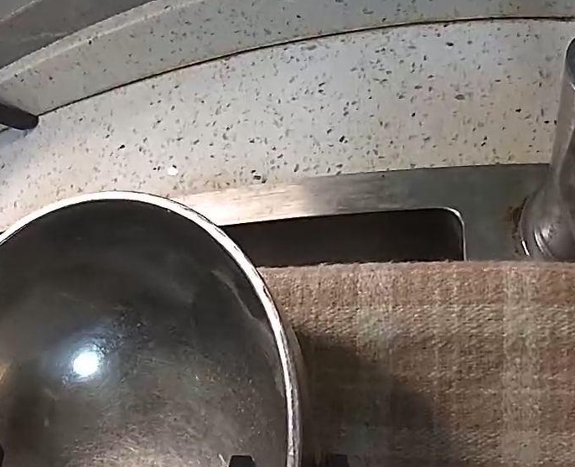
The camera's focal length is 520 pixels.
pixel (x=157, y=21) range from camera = 10.9 inches
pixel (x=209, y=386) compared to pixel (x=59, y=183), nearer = pixel (x=209, y=386)
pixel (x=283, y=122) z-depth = 10.4 inches
